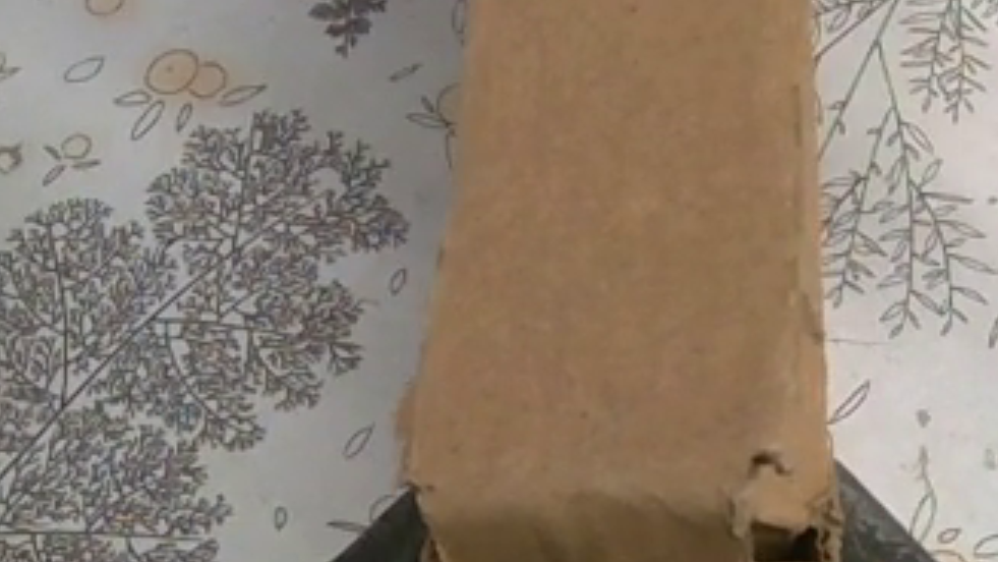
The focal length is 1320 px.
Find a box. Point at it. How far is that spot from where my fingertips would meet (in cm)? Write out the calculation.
Where the fingertips would meet: at (652, 488), depth ≈ 14.9 cm
Box: at (614, 413), depth ≈ 9.7 cm
Forward = object depth - fingertip depth = 9.7 - 14.9 = -5.2 cm
Right of the fingertips ≈ -0.2 cm
Down from the fingertips ≈ -1.2 cm
Total distance = sqrt(forward^2 + right^2 + down^2) = sqrt((-5.2)^2 + (-0.2)^2 + (-1.2)^2) = 5.3 cm
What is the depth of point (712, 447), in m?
0.095
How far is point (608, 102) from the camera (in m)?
0.110
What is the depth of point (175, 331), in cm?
24.9
